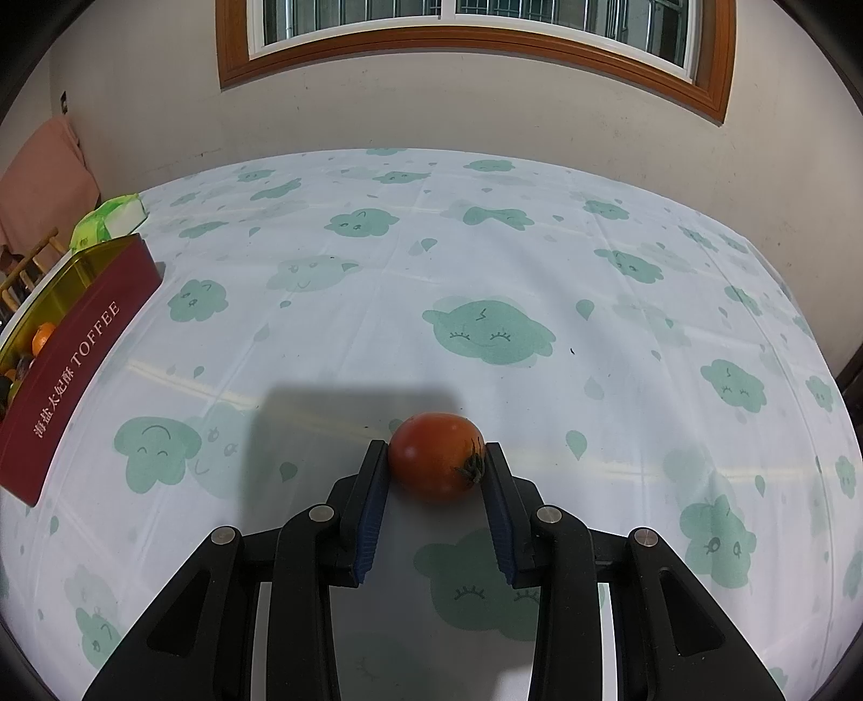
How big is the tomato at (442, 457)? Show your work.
Actual span ≈ 3.2 cm
Opposite edges: (388, 457), (483, 457)
Span in pixels = 483 - 388 = 95 px
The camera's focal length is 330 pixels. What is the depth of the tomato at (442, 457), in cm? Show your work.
Distance = focal length · actual span / span in pixels = 330 · 3.2 / 95 = 11.1 cm
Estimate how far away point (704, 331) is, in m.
0.186
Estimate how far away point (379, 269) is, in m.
0.210
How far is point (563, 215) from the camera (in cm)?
28.1
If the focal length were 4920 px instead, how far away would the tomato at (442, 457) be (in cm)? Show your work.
Distance = focal length · actual span / span in pixels = 4920 · 3.2 / 95 = 165.7 cm
